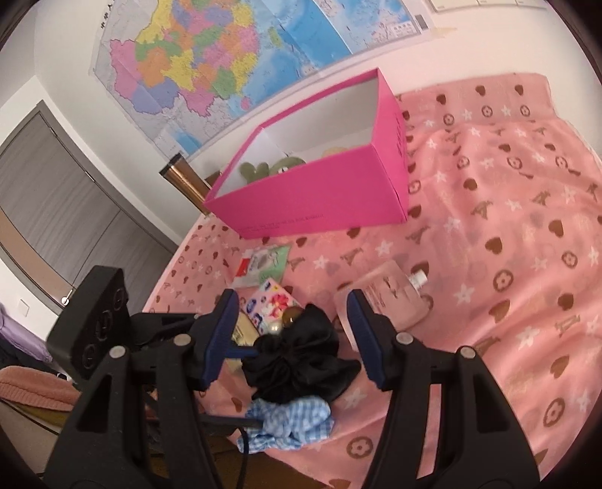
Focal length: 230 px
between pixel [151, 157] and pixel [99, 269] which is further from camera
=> pixel [151, 157]
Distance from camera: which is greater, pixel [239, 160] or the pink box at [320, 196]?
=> pixel [239, 160]
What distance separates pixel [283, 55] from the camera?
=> 34.5 centimetres
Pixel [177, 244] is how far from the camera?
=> 154.1 centimetres
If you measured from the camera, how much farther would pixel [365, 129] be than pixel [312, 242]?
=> 8.5 centimetres
